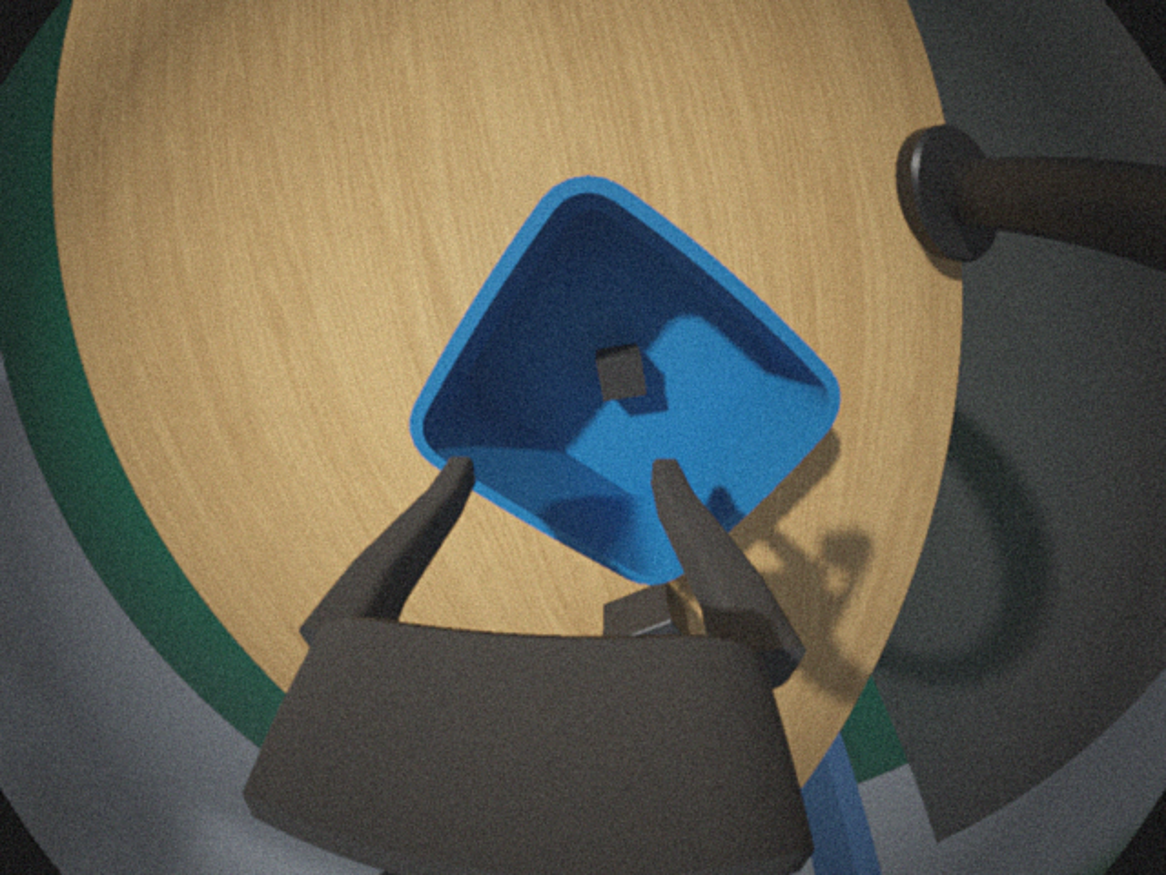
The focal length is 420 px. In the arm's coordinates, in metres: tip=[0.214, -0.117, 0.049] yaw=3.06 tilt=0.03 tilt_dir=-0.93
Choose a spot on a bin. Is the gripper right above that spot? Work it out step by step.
Bin: at (560, 411)
Spot straight below the gripper: (576, 383)
Offset right in the image ≈ -0.010 m
Offset up in the image ≈ -0.017 m
Image right, in the arm's axes = (cos(yaw), sin(yaw)) = (cos(3.06), sin(3.06)) = (-0.997, 0.082)
Image up, in the arm's axes = (-sin(yaw), cos(yaw)) = (-0.082, -0.997)
Move = offset right × image right + offset up × image up = -0.010 × (-0.997, 0.082) + (-0.017) × (-0.082, -0.997) = (0.011, 0.016) m
Target = tip + move = (0.214, -0.117) + (0.011, 0.016) = (0.225, -0.101) m
Length of the move = √(0.011² + 0.016²) = 0.019 m
Lined up (within 0.02 m)? 0.019 < 0.02, so yes
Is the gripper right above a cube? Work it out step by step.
Cube: at (620, 372)
Spot straight below the gripper: (576, 383)
Offset right in the image ≈ 0.023 m
Offset up in the image ≈ 0.014 m
Image right, in the arm's axes = (cos(yaw), sin(yaw)) = (cos(3.06), sin(3.06)) = (-0.997, 0.082)
Image up, in the arm's axes = (-sin(yaw), cos(yaw)) = (-0.082, -0.997)
Move = offset right × image right + offset up × image up = 0.023 × (-0.997, 0.082) + 0.014 × (-0.082, -0.997) = (-0.024, -0.012) m
Target = tip + move = (0.214, -0.117) + (-0.024, -0.012) = (0.190, -0.129) m
Length of the move = √((-0.024)² + (-0.012)²) = 0.027 m
Lined up (within 0.02 m)? 0.027 ≥ 0.02, so no
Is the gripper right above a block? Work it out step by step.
Block: at (645, 613)
Spot straight below the gripper: (576, 383)
Offset right in the image ≈ 0.050 m
Offset up in the image ≈ -0.161 m
Image right, in the arm's axes = (cos(yaw), sin(yaw)) = (cos(3.06), sin(3.06)) = (-0.997, 0.082)
Image up, in the arm's axes = (-sin(yaw), cos(yaw)) = (-0.082, -0.997)
Move = offset right × image right + offset up × image up = 0.050 × (-0.997, 0.082) + (-0.161) × (-0.082, -0.997) = (-0.037, 0.165) m
Target = tip + move = (0.214, -0.117) + (-0.037, 0.165) = (0.177, 0.048) m
Length of the move = √((-0.037)² + 0.165²) = 0.169 m
Lined up (within 0.02 m)? 0.169 ≥ 0.02, so no
